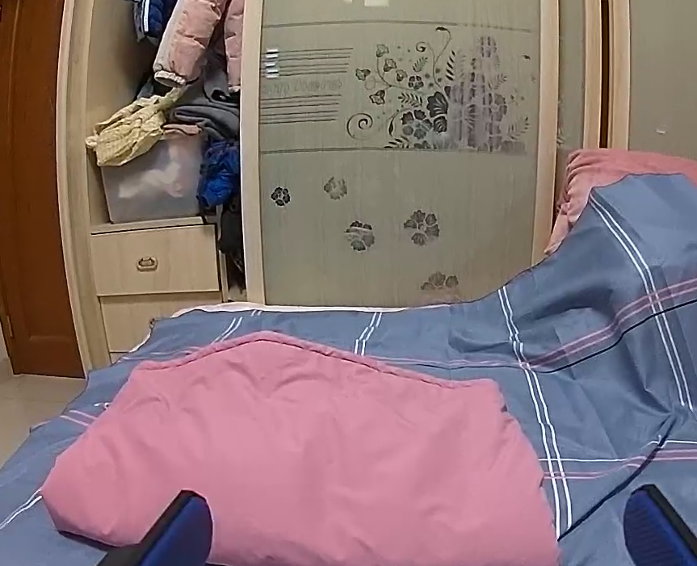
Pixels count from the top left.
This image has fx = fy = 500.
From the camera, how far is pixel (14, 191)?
Approximately 1.87 m.
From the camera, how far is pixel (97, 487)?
Approximately 0.45 m.
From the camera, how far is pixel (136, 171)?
Approximately 1.40 m.
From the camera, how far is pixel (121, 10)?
Approximately 1.42 m.
